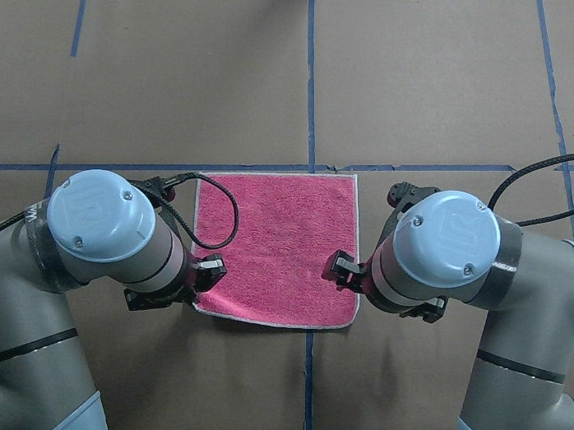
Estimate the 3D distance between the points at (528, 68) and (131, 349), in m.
0.77
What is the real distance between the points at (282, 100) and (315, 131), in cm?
7.8
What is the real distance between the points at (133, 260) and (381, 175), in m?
0.48
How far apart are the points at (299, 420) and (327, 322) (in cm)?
13.6
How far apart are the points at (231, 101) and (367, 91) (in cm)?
22.3
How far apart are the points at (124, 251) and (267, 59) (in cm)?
57.8
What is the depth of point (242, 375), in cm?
78.8
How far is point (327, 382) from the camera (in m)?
0.79
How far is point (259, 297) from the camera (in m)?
0.82
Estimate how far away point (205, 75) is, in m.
0.95
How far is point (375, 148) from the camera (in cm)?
90.9
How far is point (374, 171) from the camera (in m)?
0.90
